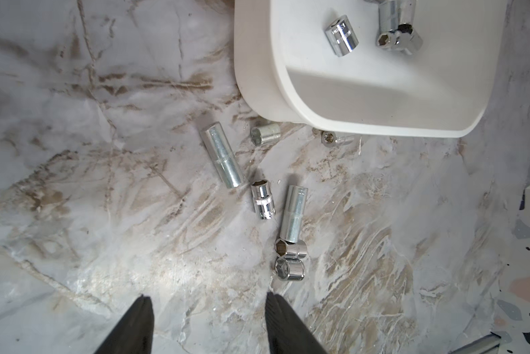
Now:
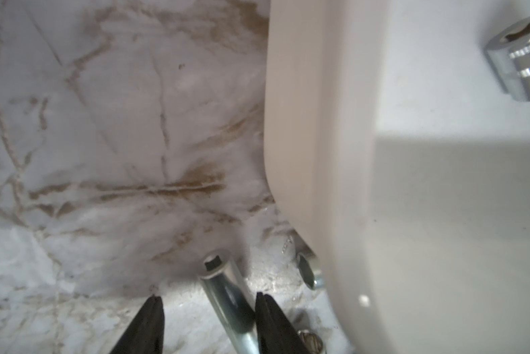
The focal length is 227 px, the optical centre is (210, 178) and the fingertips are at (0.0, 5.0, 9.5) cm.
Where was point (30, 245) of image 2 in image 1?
[96, 113]
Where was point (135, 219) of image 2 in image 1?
[162, 102]
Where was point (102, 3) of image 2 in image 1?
out of view
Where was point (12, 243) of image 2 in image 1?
[84, 111]
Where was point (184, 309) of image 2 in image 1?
[190, 164]
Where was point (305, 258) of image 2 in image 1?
[256, 129]
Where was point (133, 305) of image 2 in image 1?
[159, 161]
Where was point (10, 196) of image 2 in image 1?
[87, 78]
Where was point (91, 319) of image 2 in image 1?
[133, 169]
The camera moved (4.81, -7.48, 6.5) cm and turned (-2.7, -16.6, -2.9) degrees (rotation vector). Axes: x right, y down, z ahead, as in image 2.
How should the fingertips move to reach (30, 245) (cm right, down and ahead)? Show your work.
In image 1: (96, 113)
Lens distortion: small
Without the rotation = (96, 113) rotated by (2.7, 16.6, 2.9) degrees = (172, 104)
Parallax in x = 172 - 30 = 142 px
Pixels from centre = 172 - 210 = -38 px
Depth = (focal length * move right - pixels from centre * move ahead) / parallax = (227 * 4.81 - (-38) * 6.5) / 142 = (1091.87 - (-247)) / 142 = 1338.87 / 142 = 9.4 cm
Right of the camera ≈ -7.5 cm
Down from the camera ≈ 2.6 cm
Offset = (right, down, depth) - fingertips = (-7.5, 2.6, 9.4) - (0.0, 5.0, 9.5) = (-7.5, -2.4, -0.1) cm
Between the fingers? no
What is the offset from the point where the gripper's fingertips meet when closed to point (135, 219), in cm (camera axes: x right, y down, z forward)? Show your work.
In image 1: (162, 102)
Lens distortion: small, but non-square pixels can throw off triangulation
Estimated depth ≈ 9.6 cm
Right of the camera = (x - centre x) * depth / focal length = (135 - 210) * 9.6 / 227 = -3.2 cm
Down from the camera = (y - centre y) * depth / focal length = (219 - 178) * 9.6 / 227 = 1.7 cm
Offset = (right, down, depth) - fingertips = (-3.2, 1.7, 9.6) - (0.0, 5.0, 9.5) = (-3.2, -3.3, 0.1) cm
Between the fingers? no
